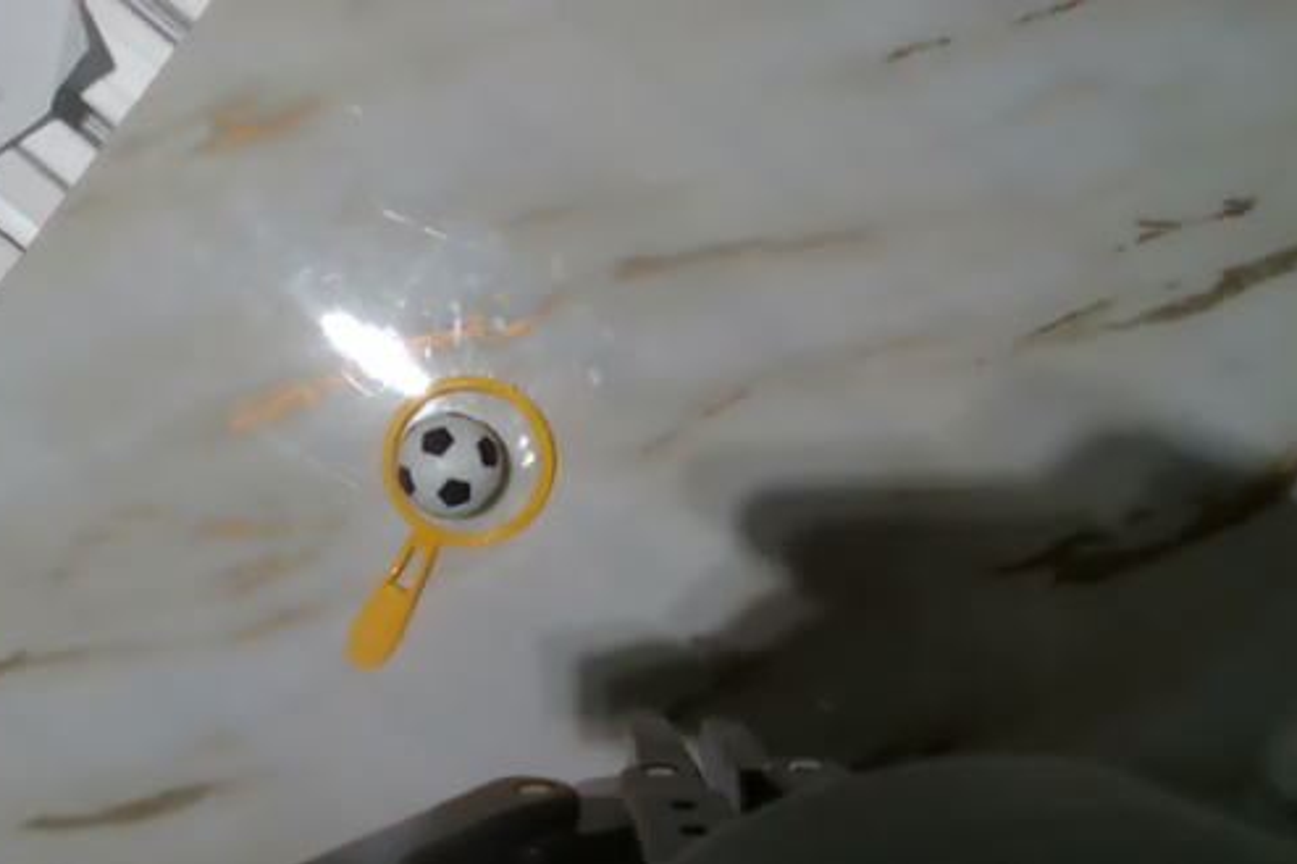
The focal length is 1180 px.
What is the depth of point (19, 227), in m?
0.42
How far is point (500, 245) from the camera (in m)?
0.41
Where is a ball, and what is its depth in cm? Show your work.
Location: (460, 463)
Opposite edges: (403, 431), (497, 499)
Apparent size = √((497 - 403)² + (499 - 431)²) = 116 px
Physical size ≈ 3.8 cm
Depth = focal length × physical size / apparent size = 1180 × 3.8 / 116 = 38.7 cm
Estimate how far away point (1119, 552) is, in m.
0.41
